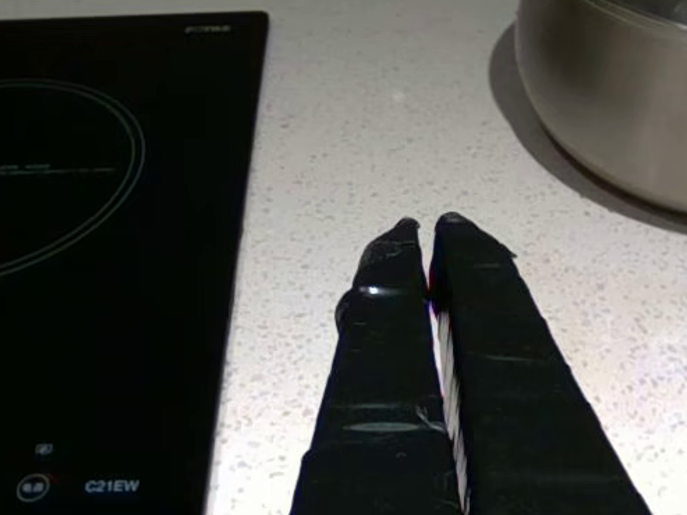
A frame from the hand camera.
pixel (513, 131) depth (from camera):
0.520 meters
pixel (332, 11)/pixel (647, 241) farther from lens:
pixel (332, 11)
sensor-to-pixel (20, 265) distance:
0.451 meters
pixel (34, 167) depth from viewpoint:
0.509 meters
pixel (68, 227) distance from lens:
0.471 meters
